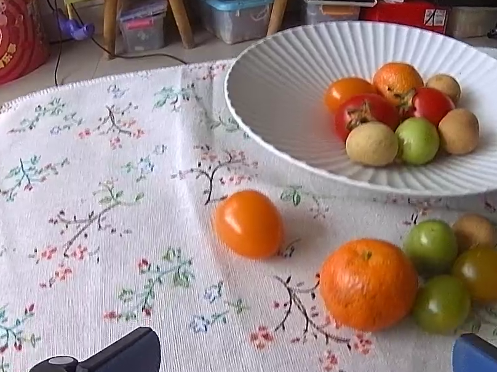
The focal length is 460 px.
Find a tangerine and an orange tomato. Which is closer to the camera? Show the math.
Tangerine: pixel (369, 281), depth ≈ 18.0 cm
Orange tomato: pixel (246, 220), depth ≈ 21.4 cm
Comparison: 18.0 < 21.4
Answer: tangerine
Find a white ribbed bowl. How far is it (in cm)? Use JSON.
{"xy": [281, 76], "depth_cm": 29.8}
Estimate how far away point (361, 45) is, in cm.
33.3
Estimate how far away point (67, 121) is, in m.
0.309
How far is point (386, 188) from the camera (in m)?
0.201
